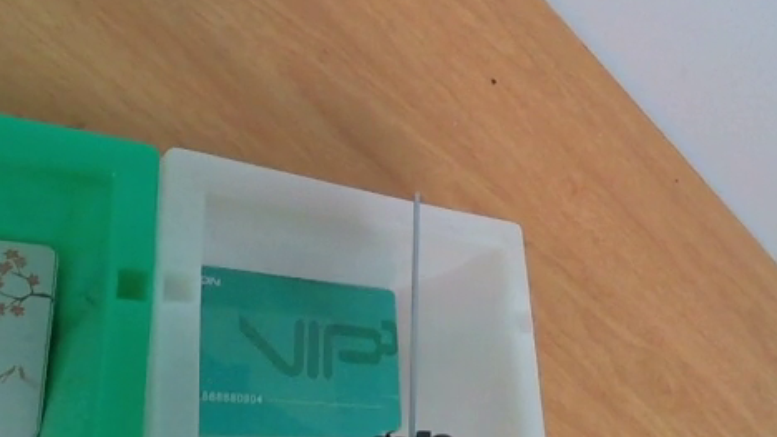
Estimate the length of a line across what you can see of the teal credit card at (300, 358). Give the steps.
Real size ≈ 5.4 cm
Edge pixels: (300, 279), (300, 436)
Size in pixels = 436 - 279 = 157 px
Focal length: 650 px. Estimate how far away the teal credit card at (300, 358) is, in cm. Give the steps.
Distance = focal length * real size / size in pixels = 650 * 5.4 / 157 = 22.4 cm
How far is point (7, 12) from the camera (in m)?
0.221
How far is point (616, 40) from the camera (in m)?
0.425
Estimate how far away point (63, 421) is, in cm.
15.5
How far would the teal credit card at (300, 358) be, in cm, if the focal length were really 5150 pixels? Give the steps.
Distance = focal length * real size / size in pixels = 5150 * 5.4 / 157 = 177.1 cm
